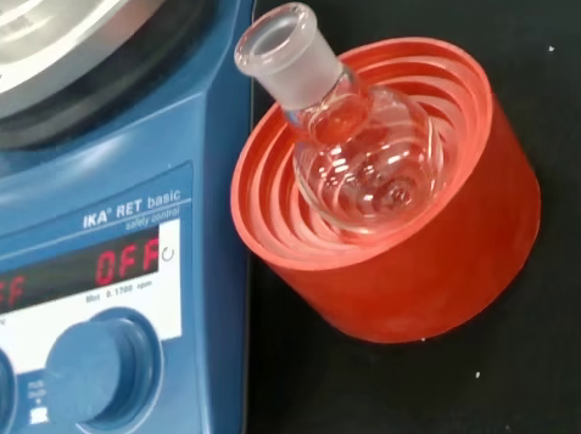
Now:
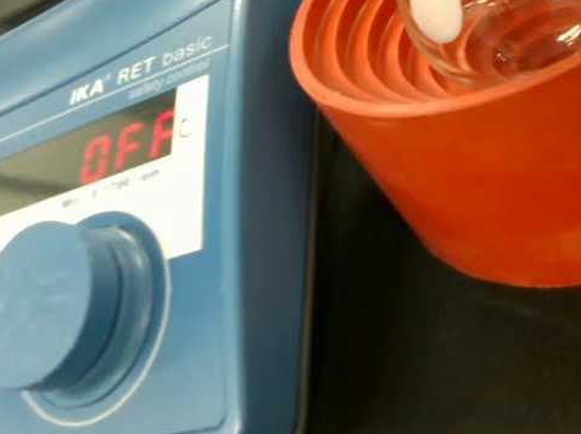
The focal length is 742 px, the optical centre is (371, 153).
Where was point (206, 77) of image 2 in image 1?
[178, 220]
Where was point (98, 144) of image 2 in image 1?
[106, 257]
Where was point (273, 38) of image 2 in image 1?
[219, 190]
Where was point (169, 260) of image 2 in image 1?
[162, 341]
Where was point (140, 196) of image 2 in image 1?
[140, 298]
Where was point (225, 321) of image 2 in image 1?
[199, 379]
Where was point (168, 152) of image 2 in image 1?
[156, 270]
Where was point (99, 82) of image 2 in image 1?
[103, 213]
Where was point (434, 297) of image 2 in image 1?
[322, 348]
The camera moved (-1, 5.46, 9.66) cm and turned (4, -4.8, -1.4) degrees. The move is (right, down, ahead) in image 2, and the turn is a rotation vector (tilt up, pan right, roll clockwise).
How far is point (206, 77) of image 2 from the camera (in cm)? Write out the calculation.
Same point in image 1: (178, 220)
Lens distortion: small
Corrected for the turn = (178, 220) rotated by (-4, 4.8, 1.4) degrees = (240, 267)
Disparity in y = 267 − 77 = 190 px
Pixels from centre = 267 − 153 = 114 px
Depth = (focal length × move down − pixels from centre × move ahead) / disparity = (742 × 5.46 − 114 × 9.66) / 190 = (4051.32 − 1101.24) / 190 = 2950.08 / 190 = 15.5 cm
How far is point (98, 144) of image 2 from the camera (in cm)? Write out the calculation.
Same point in image 1: (106, 257)
Lens distortion: small
Corrected for the turn = (106, 257) rotated by (-4, 4.8, 1.4) degrees = (169, 301)
Disparity in y = 301 − 144 = 157 px
Pixels from centre = 301 − 153 = 148 px
Depth = (focal length × move down − pixels from centre × move ahead) / disparity = (742 × 5.46 − 148 × 9.66) / 157 = (4051.32 − 1429.68) / 157 = 2621.64 / 157 = 16.7 cm
